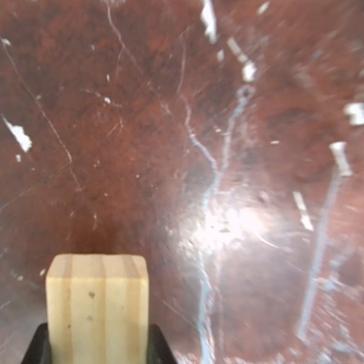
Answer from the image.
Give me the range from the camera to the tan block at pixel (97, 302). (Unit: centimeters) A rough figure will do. roughly 7 cm
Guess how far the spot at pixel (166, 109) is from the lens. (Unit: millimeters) roughly 100 mm
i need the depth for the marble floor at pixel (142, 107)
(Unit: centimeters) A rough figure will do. roughly 10 cm
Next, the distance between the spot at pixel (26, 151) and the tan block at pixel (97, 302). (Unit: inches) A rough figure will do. roughly 2 in
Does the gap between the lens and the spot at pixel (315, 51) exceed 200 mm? no
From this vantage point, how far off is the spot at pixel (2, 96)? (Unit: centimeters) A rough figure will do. roughly 9 cm
